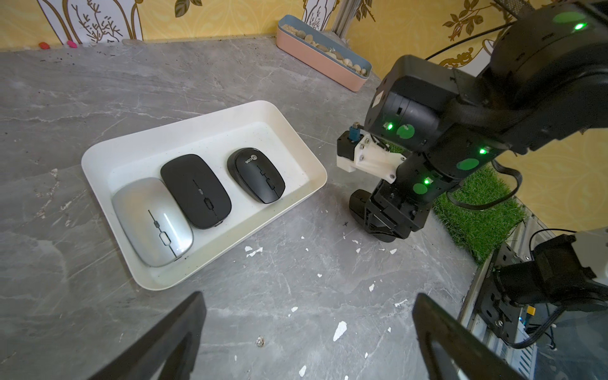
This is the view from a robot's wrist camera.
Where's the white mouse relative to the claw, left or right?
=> Left
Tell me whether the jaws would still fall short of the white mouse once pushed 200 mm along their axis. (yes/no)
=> No
